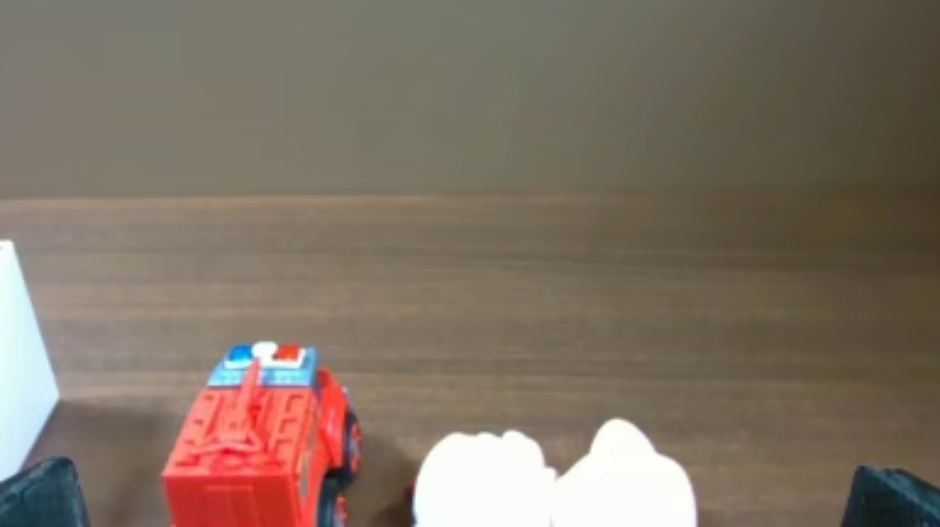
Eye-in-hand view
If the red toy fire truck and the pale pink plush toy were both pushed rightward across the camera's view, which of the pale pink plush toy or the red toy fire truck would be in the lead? the pale pink plush toy
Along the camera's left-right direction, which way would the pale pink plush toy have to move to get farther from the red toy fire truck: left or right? right
